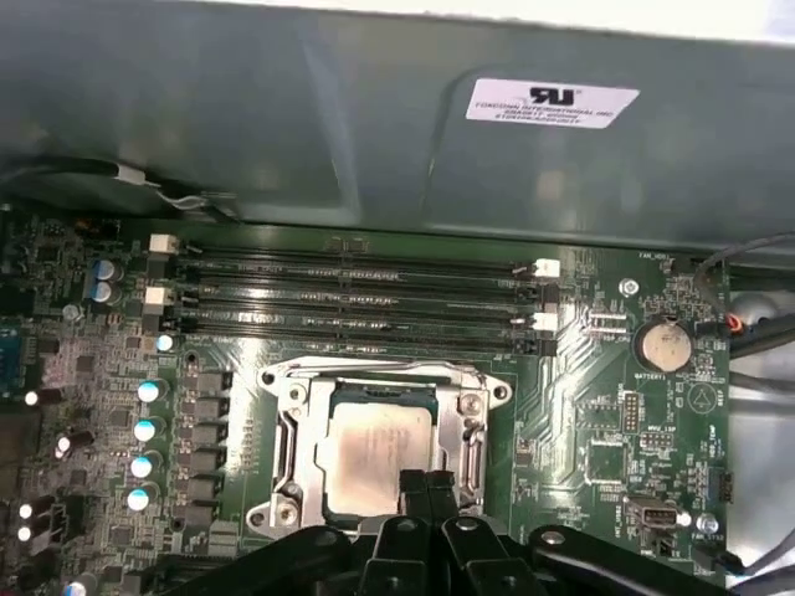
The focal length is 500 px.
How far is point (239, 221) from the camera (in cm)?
20.4
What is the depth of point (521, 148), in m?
0.12
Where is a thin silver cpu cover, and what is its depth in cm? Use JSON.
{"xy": [360, 421], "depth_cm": 19.1}
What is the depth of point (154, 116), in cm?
11.8
